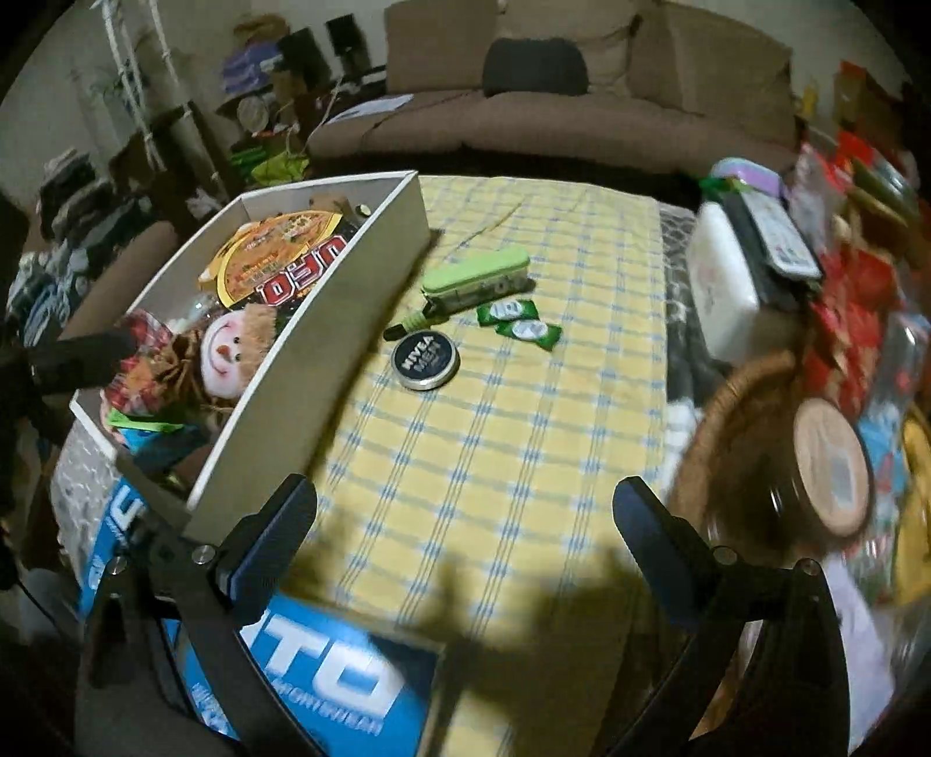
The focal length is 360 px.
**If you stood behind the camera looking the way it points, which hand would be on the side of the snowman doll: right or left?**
Left

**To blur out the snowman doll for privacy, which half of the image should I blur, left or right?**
Left

